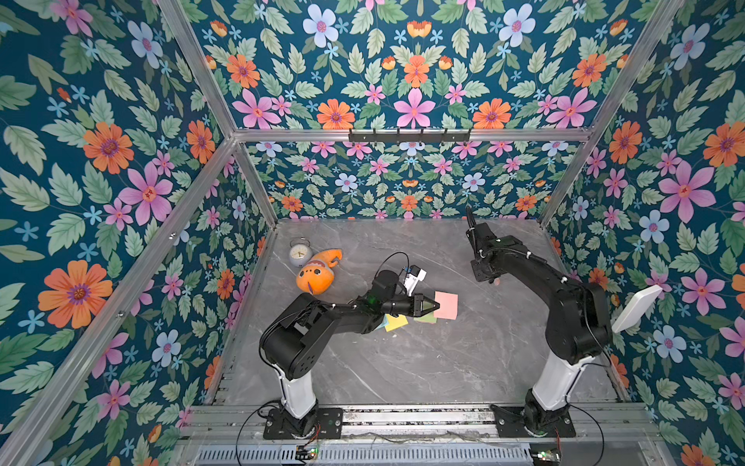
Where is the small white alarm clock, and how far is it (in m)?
(300, 251), 1.069 m
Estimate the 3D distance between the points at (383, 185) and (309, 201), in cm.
32.2
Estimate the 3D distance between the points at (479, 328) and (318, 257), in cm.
61.2
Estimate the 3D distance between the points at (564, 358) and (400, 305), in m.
0.40
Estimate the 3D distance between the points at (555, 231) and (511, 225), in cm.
17.9
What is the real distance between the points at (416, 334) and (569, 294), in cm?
50.8
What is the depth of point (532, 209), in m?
1.23
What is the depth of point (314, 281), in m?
0.94
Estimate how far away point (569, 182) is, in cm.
108.6
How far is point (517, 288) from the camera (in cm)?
102.1
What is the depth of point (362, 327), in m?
0.67
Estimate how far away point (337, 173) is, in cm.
108.4
